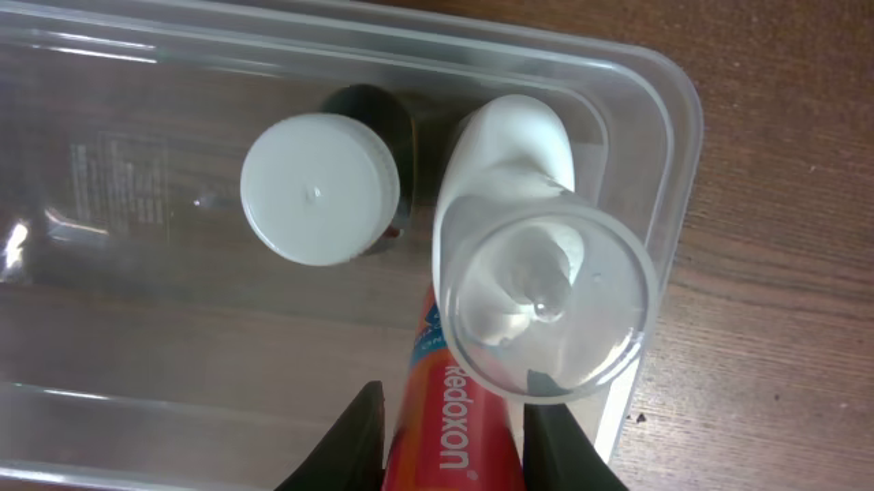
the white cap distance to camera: 8.5 cm
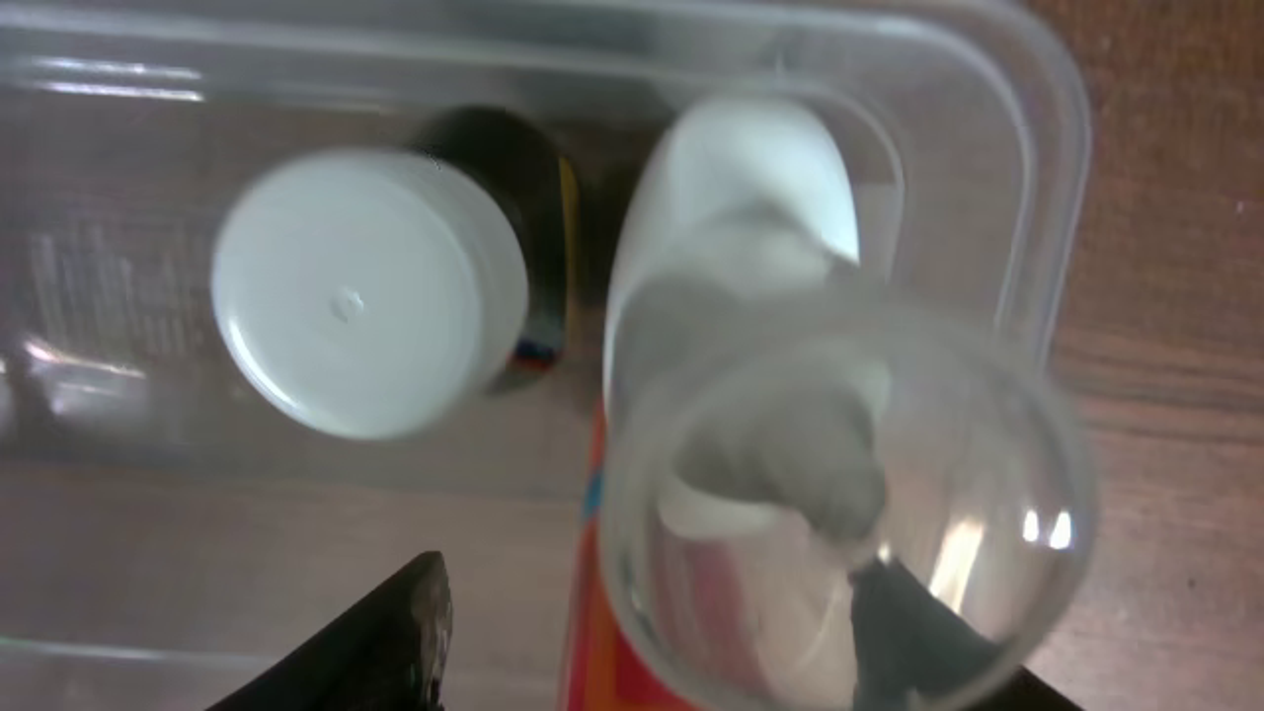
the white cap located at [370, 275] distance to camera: 6.3 cm
